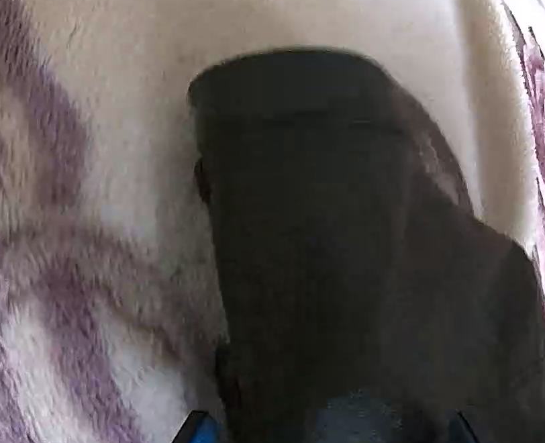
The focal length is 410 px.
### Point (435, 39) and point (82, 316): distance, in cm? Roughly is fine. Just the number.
26

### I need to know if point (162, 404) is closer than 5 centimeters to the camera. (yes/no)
No

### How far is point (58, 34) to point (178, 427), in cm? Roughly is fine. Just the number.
14

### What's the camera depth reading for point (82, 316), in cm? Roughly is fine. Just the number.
11

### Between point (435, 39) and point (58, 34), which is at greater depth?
point (435, 39)

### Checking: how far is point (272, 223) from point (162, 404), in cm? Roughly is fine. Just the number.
7

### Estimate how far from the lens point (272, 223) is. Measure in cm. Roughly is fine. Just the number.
12

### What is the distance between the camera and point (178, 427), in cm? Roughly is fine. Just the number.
12

